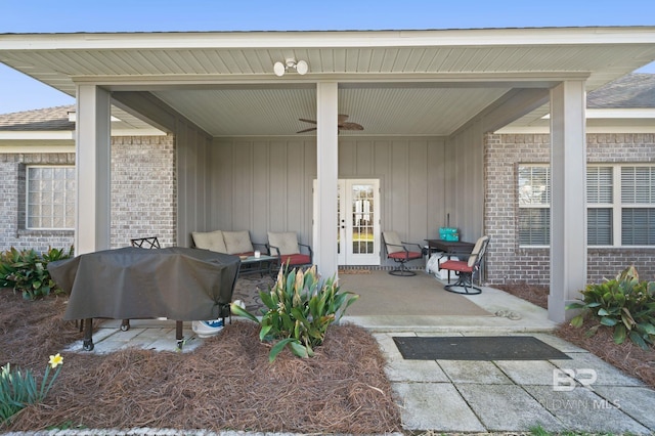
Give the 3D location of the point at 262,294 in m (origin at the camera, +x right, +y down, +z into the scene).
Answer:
(-0.53, 0.62, 2.65)

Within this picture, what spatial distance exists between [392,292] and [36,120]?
7756 millimetres

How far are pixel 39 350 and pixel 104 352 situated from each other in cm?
53

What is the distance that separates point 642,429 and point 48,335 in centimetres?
460

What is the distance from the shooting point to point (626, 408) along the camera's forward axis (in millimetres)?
2096

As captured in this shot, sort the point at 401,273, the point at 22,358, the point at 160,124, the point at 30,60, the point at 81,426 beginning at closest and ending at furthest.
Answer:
the point at 81,426, the point at 22,358, the point at 30,60, the point at 160,124, the point at 401,273

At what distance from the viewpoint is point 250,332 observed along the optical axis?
3.08 meters

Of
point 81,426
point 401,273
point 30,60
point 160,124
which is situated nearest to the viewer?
point 81,426

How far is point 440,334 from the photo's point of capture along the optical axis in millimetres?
3406

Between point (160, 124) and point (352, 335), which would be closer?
point (352, 335)

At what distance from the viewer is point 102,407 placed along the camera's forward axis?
2006 millimetres

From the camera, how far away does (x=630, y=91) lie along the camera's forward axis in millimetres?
5898

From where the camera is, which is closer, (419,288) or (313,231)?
(419,288)

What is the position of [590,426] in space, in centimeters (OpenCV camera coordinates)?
(155, 123, 192)

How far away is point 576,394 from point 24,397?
3605mm

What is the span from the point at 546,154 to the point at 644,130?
170 centimetres

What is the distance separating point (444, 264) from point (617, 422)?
332 cm

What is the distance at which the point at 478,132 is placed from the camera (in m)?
5.88

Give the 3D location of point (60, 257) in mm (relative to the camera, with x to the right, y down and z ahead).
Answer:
(-3750, 554, 4578)

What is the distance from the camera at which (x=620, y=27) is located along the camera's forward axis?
296 cm

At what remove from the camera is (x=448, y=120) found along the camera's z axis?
20.4 ft

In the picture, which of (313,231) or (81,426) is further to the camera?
(313,231)

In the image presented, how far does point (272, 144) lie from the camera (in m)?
7.43
